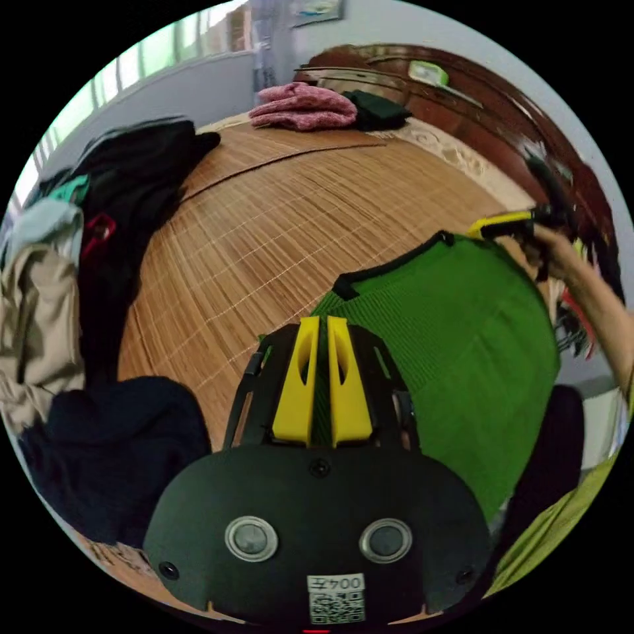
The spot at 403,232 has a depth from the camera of 0.35 m.
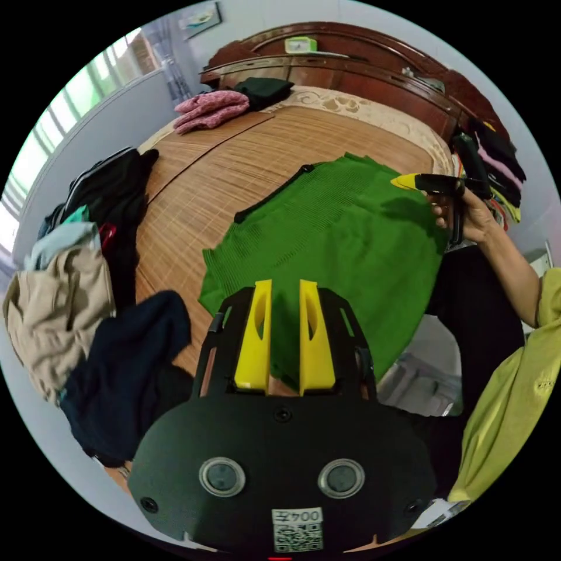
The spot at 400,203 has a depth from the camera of 0.38 m.
